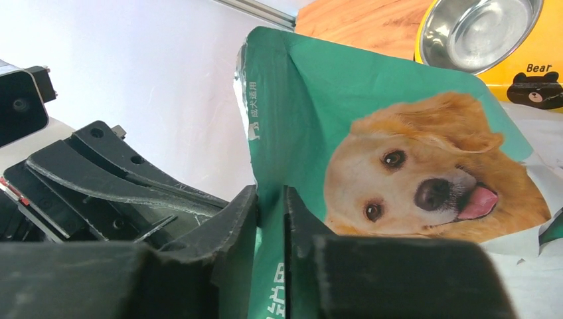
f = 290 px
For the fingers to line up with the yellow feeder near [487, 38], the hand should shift 28.0 cm right.
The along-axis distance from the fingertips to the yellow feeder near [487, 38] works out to 27.8 cm.
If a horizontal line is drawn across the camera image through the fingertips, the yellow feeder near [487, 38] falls above it.
